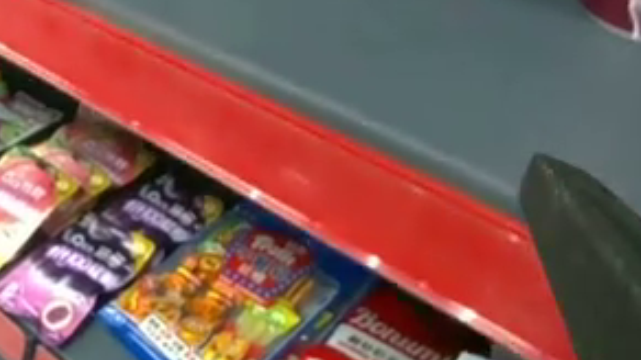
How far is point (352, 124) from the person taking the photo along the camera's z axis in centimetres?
28.7

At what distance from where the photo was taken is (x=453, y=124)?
29.7 centimetres

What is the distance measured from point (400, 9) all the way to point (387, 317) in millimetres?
426

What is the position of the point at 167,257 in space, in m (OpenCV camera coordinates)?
(-0.163, 0.085, 0.762)

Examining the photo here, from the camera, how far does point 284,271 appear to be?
726 millimetres

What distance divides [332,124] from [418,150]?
3.5 centimetres

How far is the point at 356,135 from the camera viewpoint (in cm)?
28.5

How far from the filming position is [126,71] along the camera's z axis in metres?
0.325

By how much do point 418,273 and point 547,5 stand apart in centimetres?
18.1

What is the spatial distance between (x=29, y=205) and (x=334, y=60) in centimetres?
55.3

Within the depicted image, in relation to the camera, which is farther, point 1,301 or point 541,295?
point 1,301

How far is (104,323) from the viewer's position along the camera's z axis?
683 millimetres

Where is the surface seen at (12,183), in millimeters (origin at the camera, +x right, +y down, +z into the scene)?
(-349, 4, 782)

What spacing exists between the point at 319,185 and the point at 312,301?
433 millimetres

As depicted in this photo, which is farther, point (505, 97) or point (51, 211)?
point (51, 211)

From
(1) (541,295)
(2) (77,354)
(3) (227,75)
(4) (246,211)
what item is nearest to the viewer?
(1) (541,295)

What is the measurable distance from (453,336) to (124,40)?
0.512 m

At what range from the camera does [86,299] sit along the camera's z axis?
0.695m

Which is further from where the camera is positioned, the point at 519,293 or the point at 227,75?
the point at 227,75

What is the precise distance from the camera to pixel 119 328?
0.664 meters

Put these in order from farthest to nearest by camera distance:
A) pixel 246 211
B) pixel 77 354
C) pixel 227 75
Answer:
1. pixel 246 211
2. pixel 77 354
3. pixel 227 75

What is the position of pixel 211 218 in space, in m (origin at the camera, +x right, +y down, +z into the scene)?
(-0.119, 0.044, 0.793)

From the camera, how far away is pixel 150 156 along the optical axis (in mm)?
884
